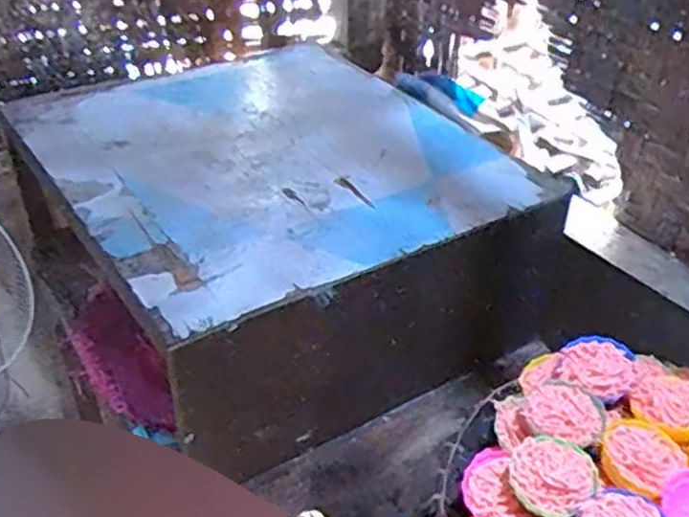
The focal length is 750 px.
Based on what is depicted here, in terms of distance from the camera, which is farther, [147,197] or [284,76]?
[284,76]

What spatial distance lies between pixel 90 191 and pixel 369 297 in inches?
14.00

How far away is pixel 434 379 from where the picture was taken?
3.136ft

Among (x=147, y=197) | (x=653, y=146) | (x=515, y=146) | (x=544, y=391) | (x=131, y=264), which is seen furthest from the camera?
(x=515, y=146)

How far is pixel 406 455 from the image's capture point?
879 mm

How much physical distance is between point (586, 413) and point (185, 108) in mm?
759

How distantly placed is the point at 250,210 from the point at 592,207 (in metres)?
0.574

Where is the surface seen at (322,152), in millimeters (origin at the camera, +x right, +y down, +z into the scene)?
(-30, -140, 1007)

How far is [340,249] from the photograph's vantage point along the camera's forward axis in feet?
2.694

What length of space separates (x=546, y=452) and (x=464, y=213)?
403 mm

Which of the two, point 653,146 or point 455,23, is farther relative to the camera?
point 455,23

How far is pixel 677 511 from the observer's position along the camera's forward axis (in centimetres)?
50.9

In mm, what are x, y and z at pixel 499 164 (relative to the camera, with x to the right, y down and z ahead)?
(195, -118, 957)

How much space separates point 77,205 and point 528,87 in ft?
3.154

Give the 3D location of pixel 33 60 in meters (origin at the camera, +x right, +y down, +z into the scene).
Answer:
(-0.522, -0.331, 1.281)

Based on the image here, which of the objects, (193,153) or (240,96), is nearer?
(193,153)

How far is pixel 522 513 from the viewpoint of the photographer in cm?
52.2

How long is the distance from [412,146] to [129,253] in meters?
0.408

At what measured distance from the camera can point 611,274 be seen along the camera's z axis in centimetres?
95.1

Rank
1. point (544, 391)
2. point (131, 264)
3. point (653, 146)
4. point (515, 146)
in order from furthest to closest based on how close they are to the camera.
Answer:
point (515, 146)
point (653, 146)
point (131, 264)
point (544, 391)

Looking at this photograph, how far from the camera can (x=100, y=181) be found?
0.917 metres

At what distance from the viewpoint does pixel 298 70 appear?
49.16 inches

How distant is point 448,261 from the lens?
0.856 metres
